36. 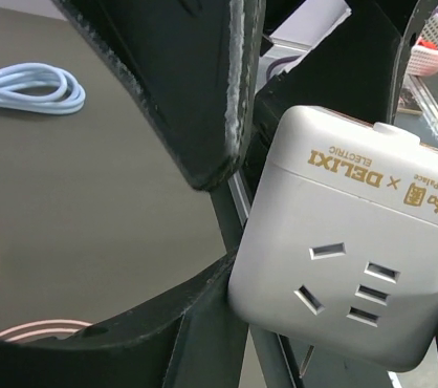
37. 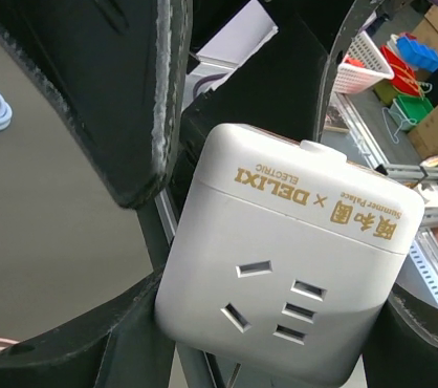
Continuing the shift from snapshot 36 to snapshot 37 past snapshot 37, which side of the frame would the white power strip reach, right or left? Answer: Left
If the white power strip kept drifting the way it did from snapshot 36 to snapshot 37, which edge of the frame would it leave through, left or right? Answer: Left
